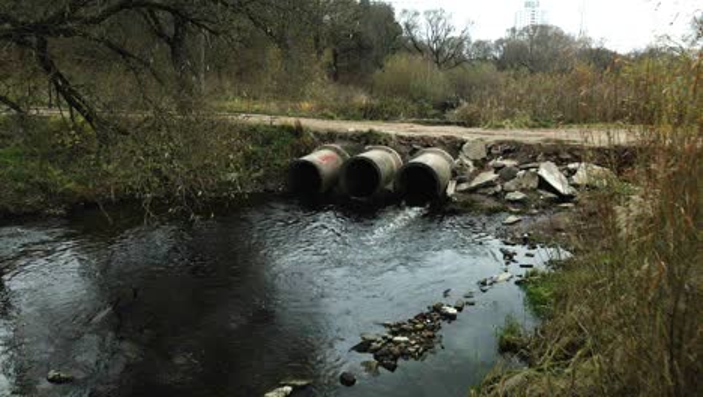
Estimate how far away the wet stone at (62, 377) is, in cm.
668.4
